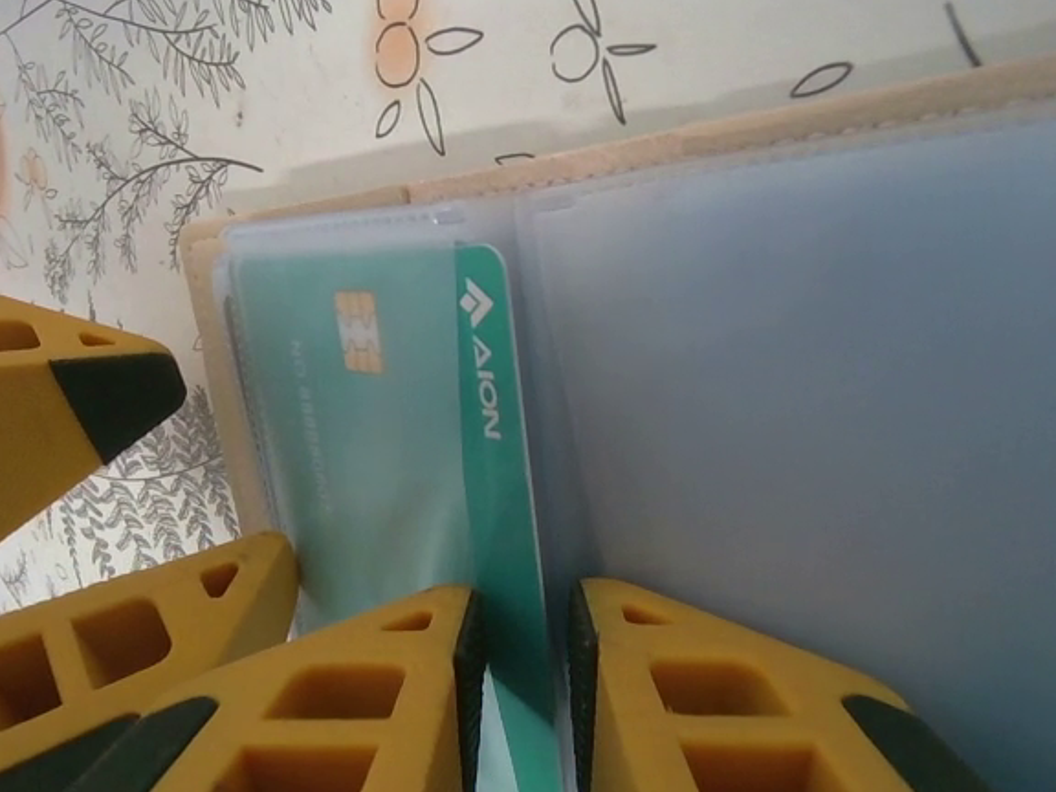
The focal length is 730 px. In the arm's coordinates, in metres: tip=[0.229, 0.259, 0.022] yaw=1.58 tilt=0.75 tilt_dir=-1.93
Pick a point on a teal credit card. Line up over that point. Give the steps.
Teal credit card: pixel (395, 468)
Going straight down, the gripper lands at: (527, 617)
Error right in the picture ≈ -0.024 m
Error up in the picture ≈ 0.015 m
Picture right, in the arm's axes = (cos(yaw), sin(yaw)) = (cos(1.58), sin(1.58)) = (-0.009, 1.000)
Picture up, in the arm's axes = (-sin(yaw), cos(yaw)) = (-1.000, -0.009)
Move = error right × picture right + error up × picture up = -0.024 × (-0.009, 1.000) + 0.015 × (-1.000, -0.009) = (-0.015, -0.024) m
Target = tip + move = (0.229, 0.259) + (-0.015, -0.024) = (0.214, 0.235) m
Length of the move = √((-0.015)² + (-0.024)²) = 0.028 m
Already lined up (within 0.02 m)? 0.028 ≥ 0.02, so no
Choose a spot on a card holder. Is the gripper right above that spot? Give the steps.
Card holder: pixel (770, 255)
Going straight down, the gripper lands at: (527, 617)
Error right in the picture ≈ 0.026 m
Error up in the picture ≈ 0.048 m
Picture right, in the arm's axes = (cos(yaw), sin(yaw)) = (cos(1.58), sin(1.58)) = (-0.009, 1.000)
Picture up, in the arm's axes = (-sin(yaw), cos(yaw)) = (-1.000, -0.009)
Move = error right × picture right + error up × picture up = 0.026 × (-0.009, 1.000) + 0.048 × (-1.000, -0.009) = (-0.048, 0.026) m
Target = tip + move = (0.229, 0.259) + (-0.048, 0.026) = (0.181, 0.285) m
Length of the move = √((-0.048)² + 0.026²) = 0.055 m
Lined up (within 0.02 m)? 0.055 ≥ 0.02, so no
